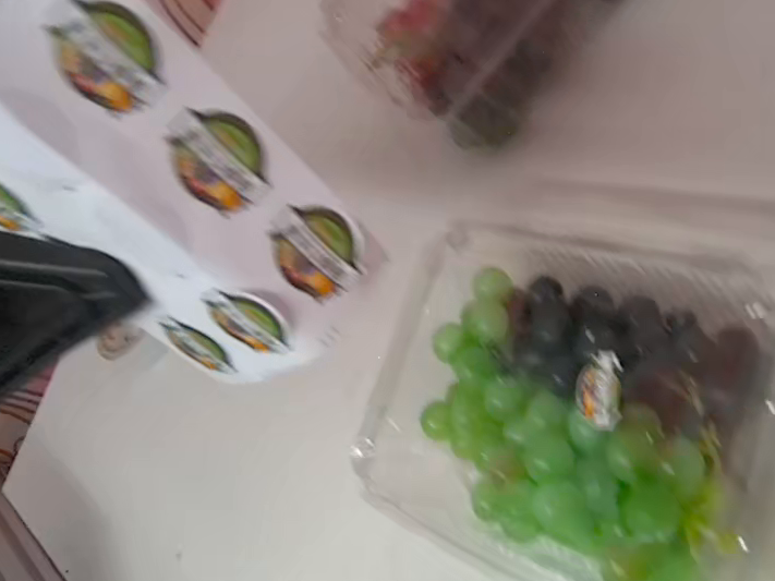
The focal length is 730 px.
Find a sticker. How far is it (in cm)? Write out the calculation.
Location: (215, 148)
Edge pixels: (173, 168), (262, 153)
Size in the image = sqrt((262 - 173)^2 + (168 - 153)^2) = 90 px
Actual size: about 1.9 cm
Depth = focal length * actual size / size in the image = 730 * 1.9 / 90 = 15.4 cm
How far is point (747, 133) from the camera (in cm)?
34.2
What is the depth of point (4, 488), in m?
0.664
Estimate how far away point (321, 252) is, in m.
0.172
